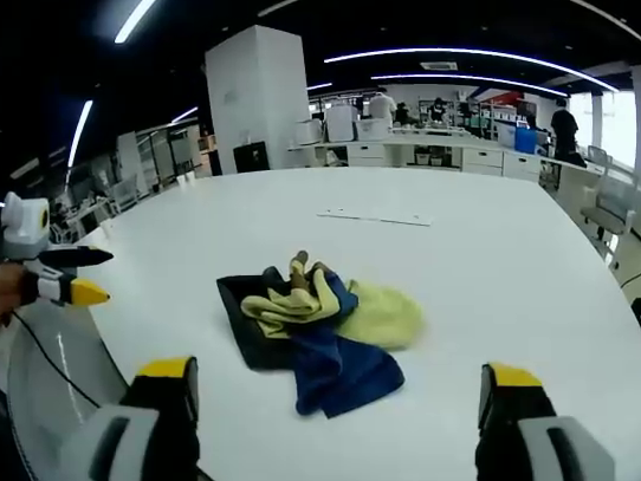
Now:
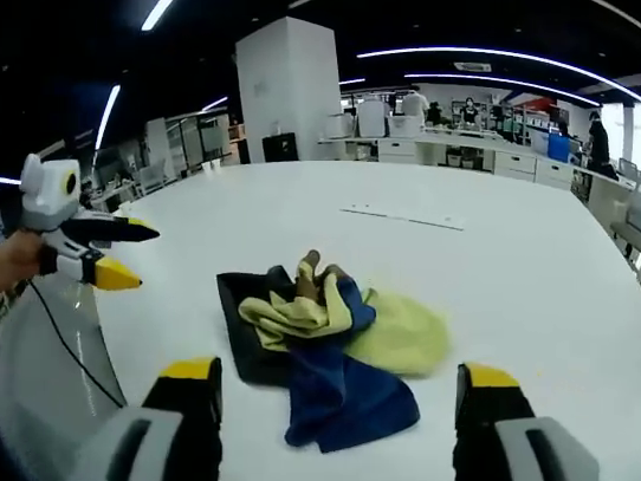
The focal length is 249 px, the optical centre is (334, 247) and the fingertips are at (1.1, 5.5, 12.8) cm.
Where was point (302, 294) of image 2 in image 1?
[297, 286]
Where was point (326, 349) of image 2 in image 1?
[320, 330]
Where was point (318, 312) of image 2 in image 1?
[312, 300]
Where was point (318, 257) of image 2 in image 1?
[307, 256]
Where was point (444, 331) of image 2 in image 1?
[415, 311]
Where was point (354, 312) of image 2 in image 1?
[340, 299]
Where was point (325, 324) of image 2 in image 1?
[319, 309]
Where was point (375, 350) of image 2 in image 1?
[361, 329]
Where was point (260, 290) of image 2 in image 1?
[259, 288]
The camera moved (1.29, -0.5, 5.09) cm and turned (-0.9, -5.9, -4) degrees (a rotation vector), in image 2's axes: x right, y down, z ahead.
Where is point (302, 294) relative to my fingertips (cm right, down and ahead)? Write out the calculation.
Same point in image 1: (297, 286)
Lens distortion: small
Without the rotation = (297, 286) rotated by (0.9, 5.9, 4) degrees = (320, 280)
Disparity in x = 320 − 302 = 18 px
Pixels from centre = 320 − 334 = -14 px
Depth = (focal length × move right − pixels from centre × move ahead) ÷ disparity = (249 × 1.29 − (-14) × 5.09) ÷ 18 = (321.21 − (-71.26)) ÷ 18 = 392.47 ÷ 18 = 21.8 cm
Right of the camera = (x − centre x) × depth ÷ focal length = (302 − 334) × 21.8 ÷ 249 = -2.8 cm
Down from the camera = (y − centre y) × depth ÷ focal length = (294 − 247) × 21.8 ÷ 249 = 4.1 cm
From the fingertips = (right, down, depth) − fingertips = (-2.8, 4.1, 21.8) − (1.1, 5.5, 12.8) = (-3.9, -1.4, 9.0) cm
Between the fingers? no
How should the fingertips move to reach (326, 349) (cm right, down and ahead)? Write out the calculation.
Same point in image 1: (320, 330)
Lens distortion: too large to triangulate
Estimated depth ≈ 21.2 cm
Right of the camera ≈ -0.7 cm
Down from the camera ≈ 9.2 cm
From the fingertips = (right, down, depth) − fingertips = (-0.7, 9.2, 21.2) − (1.1, 5.5, 12.8) = (-1.8, 3.7, 8.4) cm
Between the fingers? no
